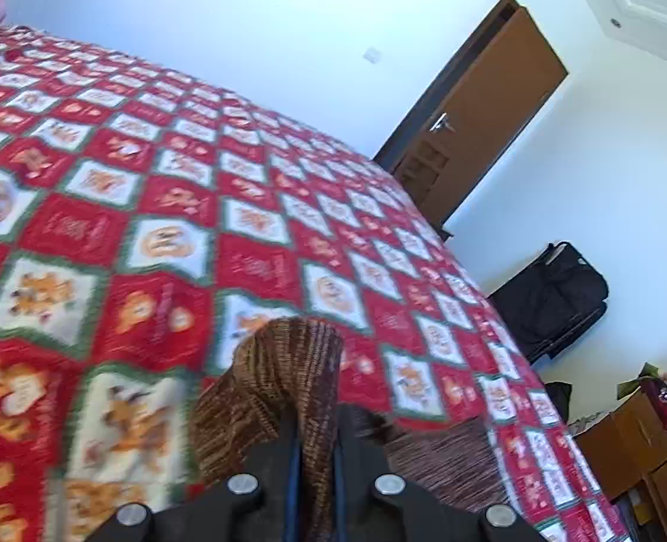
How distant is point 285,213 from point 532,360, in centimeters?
roughly 183.5 centimeters
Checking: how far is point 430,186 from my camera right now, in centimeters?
243.5 centimeters.
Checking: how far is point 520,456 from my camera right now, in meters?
Depth: 0.397 meters.
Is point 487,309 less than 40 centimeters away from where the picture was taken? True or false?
false
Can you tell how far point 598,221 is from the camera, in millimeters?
I'd estimate 1820 millimeters.
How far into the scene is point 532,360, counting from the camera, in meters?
The depth is 1.780 meters.
